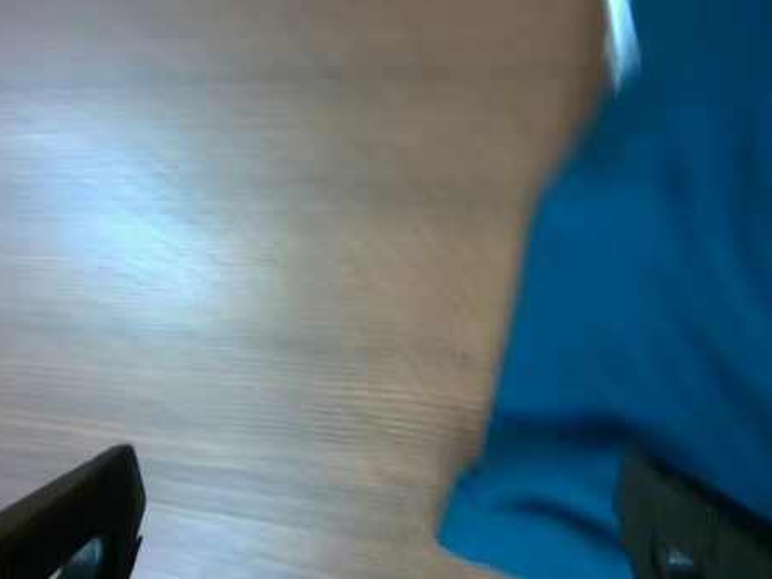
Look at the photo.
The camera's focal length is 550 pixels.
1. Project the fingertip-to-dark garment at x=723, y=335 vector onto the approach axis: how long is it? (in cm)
9.0 cm.
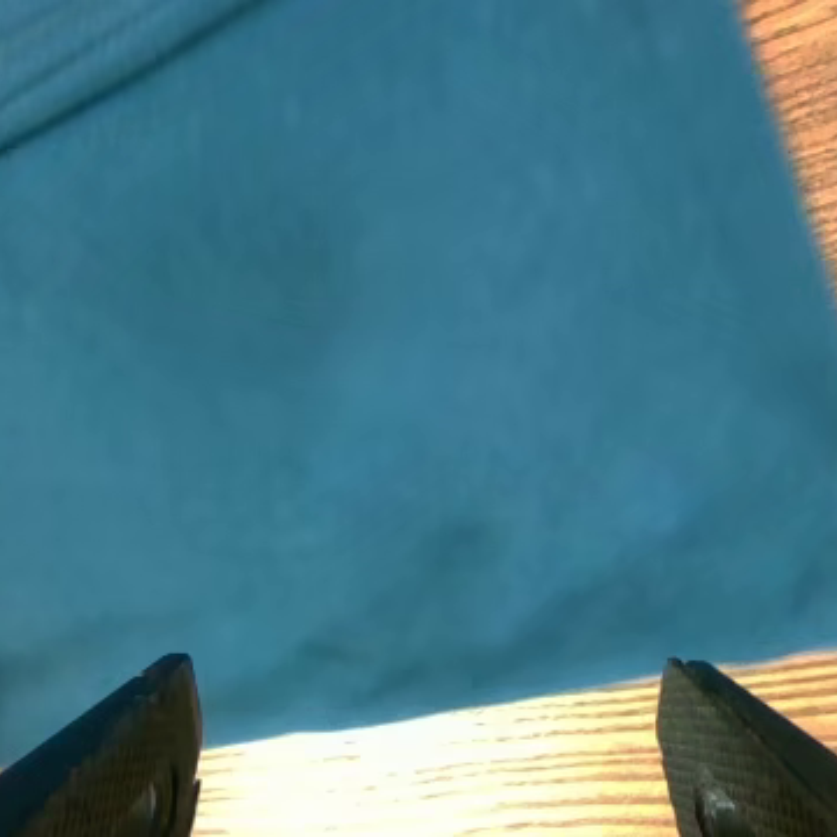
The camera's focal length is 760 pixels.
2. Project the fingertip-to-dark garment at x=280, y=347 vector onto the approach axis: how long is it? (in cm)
11.5 cm.
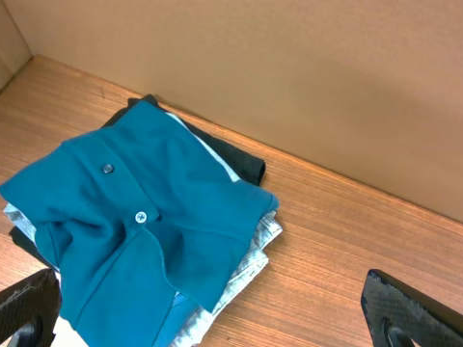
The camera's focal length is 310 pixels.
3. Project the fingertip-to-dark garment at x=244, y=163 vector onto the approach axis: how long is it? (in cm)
33.7 cm.
